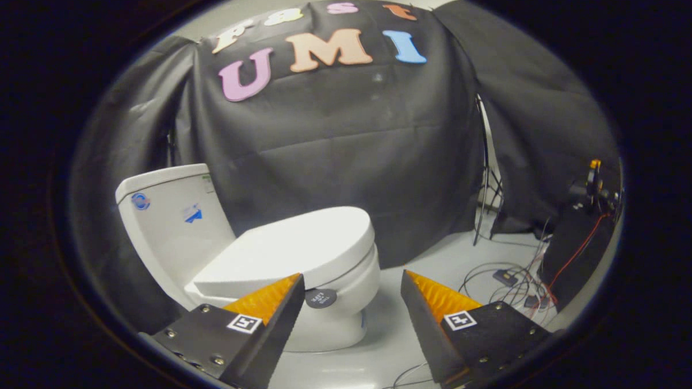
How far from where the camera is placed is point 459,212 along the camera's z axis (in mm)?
857

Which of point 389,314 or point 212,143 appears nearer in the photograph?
point 389,314

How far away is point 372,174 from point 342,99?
1.283 feet

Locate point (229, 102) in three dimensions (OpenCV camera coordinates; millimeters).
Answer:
(-582, -533, 694)

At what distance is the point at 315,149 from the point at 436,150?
1.660 feet

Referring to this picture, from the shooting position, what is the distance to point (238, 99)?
69.3 centimetres

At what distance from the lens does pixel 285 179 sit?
2.499 feet

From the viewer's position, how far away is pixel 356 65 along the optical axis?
65.1 cm

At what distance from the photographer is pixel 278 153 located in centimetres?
73.8

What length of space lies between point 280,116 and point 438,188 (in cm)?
77.6

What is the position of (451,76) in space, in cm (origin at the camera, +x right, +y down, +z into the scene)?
(49.6, -67.3, 62.8)

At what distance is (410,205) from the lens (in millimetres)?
788

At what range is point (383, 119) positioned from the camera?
703mm

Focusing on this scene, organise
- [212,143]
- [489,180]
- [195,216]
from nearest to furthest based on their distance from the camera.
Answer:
[195,216]
[212,143]
[489,180]

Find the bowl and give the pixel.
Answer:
(350, 290)

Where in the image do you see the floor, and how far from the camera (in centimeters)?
[442, 261], 80.2 centimeters

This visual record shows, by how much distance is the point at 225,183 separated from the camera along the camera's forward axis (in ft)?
2.533

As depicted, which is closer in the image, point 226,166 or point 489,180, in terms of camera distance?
point 226,166

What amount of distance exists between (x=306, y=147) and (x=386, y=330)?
834 millimetres
